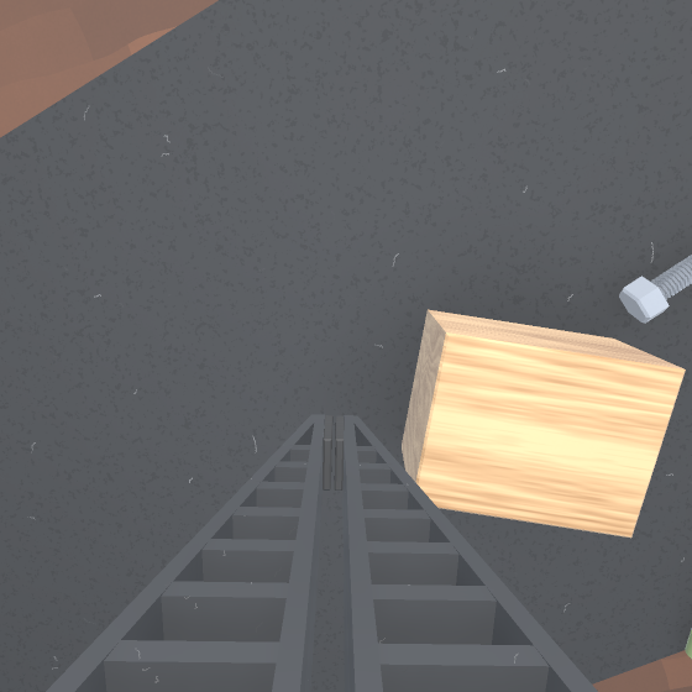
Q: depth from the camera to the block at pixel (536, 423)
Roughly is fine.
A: 0.14 m.
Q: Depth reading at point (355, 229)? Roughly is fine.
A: 0.17 m.
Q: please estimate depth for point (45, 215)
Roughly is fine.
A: 0.17 m.
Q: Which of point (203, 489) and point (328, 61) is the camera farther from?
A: Point (203, 489).
